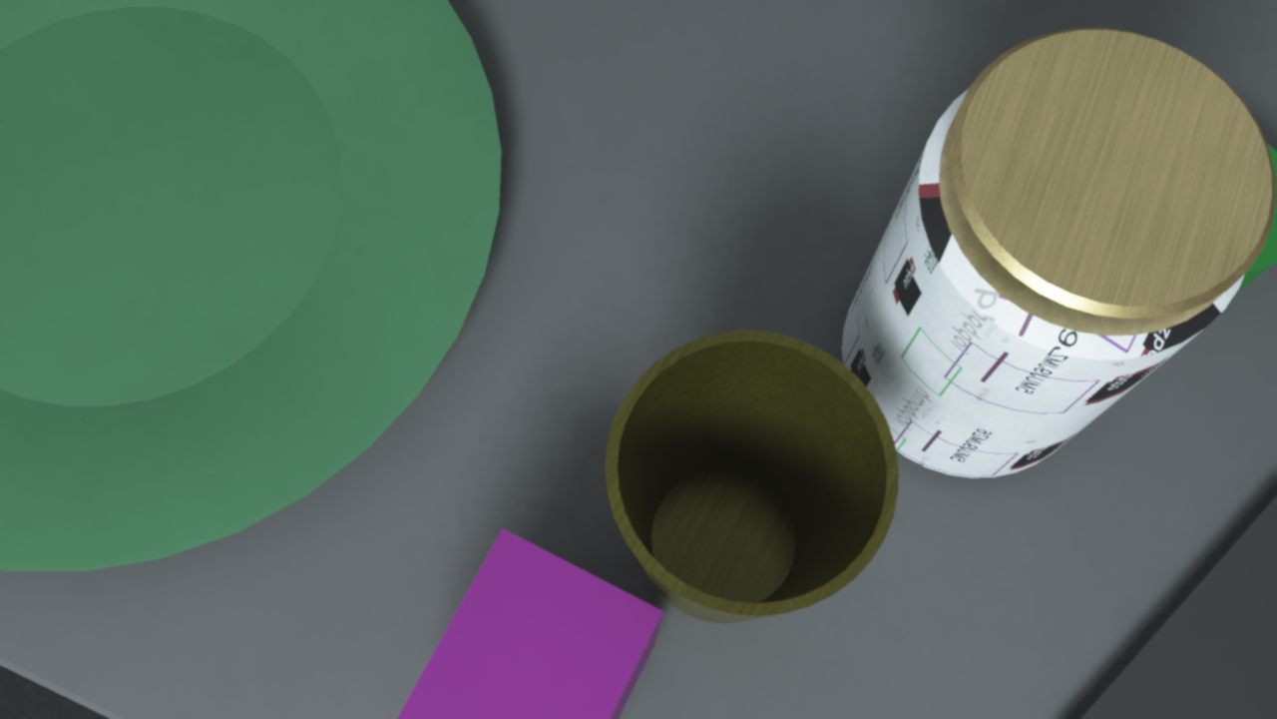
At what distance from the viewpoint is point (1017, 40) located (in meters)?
0.46

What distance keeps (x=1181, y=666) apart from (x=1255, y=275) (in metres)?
0.13

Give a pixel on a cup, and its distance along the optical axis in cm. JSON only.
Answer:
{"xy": [750, 475], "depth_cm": 40.2}

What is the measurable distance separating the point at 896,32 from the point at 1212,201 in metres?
0.20

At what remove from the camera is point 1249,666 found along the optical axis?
1.252 ft

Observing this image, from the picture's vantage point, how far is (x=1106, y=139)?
29.4 centimetres

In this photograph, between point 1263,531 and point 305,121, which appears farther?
point 305,121

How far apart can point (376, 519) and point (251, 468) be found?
4.1 centimetres

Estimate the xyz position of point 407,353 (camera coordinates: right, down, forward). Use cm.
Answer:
(-7.3, -0.2, 40.3)

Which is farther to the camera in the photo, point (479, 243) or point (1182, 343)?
point (479, 243)

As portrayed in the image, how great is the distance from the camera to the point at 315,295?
419 mm

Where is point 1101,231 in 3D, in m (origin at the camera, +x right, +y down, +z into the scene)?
(0.104, -0.029, 0.286)

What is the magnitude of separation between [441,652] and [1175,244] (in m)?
0.20

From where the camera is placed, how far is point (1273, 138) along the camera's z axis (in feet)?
1.48

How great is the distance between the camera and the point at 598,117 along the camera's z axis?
0.45 metres

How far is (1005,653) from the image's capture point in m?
0.39

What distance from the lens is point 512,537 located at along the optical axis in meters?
0.33

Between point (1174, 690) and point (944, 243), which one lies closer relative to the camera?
point (944, 243)
